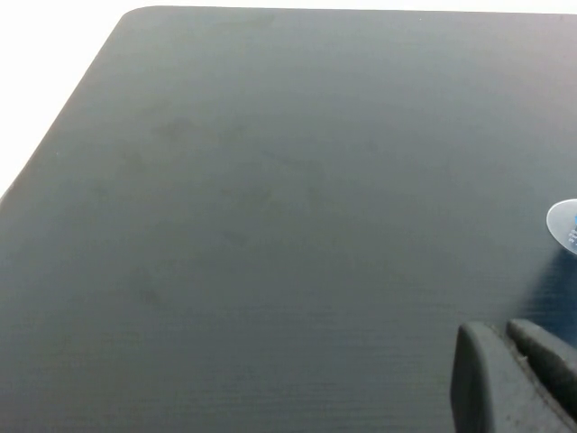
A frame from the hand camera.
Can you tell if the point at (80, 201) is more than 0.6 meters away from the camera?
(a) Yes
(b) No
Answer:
(b) No
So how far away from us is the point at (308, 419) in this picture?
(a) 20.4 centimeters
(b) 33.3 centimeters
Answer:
(a) 20.4 centimeters
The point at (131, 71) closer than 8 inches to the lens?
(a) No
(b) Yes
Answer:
(a) No
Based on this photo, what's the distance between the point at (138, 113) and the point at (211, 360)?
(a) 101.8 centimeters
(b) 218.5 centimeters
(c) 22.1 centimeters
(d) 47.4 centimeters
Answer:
(c) 22.1 centimeters
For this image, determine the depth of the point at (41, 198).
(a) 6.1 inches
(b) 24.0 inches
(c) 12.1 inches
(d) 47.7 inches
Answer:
(c) 12.1 inches
